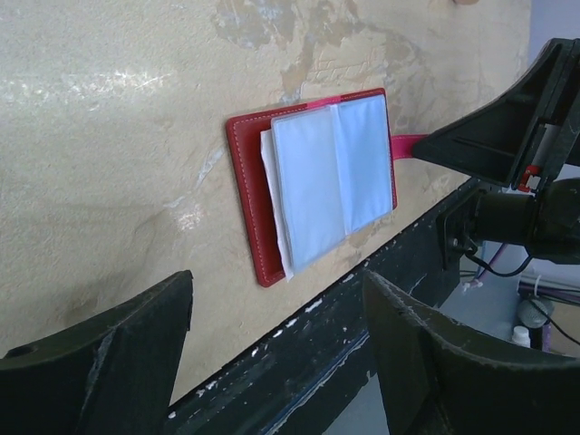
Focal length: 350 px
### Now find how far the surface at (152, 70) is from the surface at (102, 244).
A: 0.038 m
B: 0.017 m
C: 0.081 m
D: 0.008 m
C

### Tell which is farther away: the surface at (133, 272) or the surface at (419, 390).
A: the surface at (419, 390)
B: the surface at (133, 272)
B

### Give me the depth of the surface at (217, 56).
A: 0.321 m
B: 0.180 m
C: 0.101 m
B

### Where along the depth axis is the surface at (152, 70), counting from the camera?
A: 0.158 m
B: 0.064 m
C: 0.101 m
A

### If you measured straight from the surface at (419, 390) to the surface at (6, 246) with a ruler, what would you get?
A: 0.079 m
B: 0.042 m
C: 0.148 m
C

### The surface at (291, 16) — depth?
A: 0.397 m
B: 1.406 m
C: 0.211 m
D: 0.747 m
C

